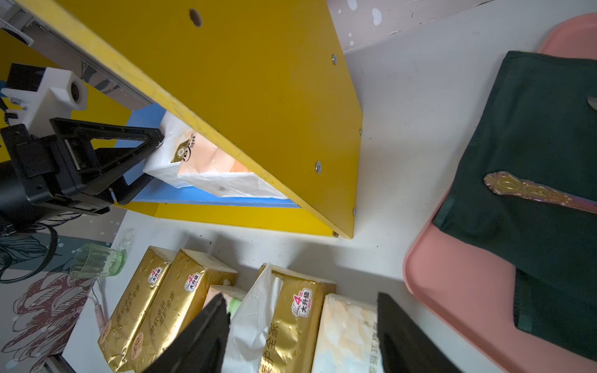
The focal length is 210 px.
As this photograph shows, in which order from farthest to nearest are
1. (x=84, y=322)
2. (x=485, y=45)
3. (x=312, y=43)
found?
(x=84, y=322)
(x=485, y=45)
(x=312, y=43)

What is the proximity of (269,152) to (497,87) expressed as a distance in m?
0.302

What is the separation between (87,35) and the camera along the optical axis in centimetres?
6.1

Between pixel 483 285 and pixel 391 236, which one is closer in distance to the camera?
pixel 483 285

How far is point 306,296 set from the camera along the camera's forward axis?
8.64 inches

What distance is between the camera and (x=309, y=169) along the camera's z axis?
178 millimetres

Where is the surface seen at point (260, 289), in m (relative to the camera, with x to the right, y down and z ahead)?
(-0.040, 0.103, 0.220)

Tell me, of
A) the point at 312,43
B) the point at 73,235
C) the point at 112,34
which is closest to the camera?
the point at 112,34

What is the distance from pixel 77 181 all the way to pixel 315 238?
0.864 feet

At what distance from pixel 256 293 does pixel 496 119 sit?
328 mm

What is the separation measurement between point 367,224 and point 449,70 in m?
0.250

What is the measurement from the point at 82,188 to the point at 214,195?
0.347ft

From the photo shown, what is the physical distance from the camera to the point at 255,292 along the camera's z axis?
21.7 centimetres

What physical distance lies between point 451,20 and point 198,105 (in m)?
0.449

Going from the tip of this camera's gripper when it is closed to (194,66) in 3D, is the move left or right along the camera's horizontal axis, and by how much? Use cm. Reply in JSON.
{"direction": "left", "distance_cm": 4.4}

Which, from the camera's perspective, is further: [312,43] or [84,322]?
[84,322]

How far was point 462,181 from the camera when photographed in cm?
22.9

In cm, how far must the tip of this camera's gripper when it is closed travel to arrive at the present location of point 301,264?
22.3

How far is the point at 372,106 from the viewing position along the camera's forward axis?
0.354 m

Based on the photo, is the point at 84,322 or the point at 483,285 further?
the point at 84,322

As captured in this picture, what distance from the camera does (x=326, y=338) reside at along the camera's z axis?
20.8cm

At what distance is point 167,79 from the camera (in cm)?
7.8

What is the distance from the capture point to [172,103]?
3.26 inches

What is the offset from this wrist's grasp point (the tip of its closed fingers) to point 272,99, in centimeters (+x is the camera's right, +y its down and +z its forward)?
(-1.8, -10.2, 3.9)

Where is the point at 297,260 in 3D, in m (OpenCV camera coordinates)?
(-0.003, 0.107, 0.315)

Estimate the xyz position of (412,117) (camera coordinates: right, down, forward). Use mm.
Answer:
(170, -94, 314)

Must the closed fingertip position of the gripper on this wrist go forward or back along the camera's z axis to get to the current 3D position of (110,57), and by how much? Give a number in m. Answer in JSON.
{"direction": "back", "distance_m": 0.028}
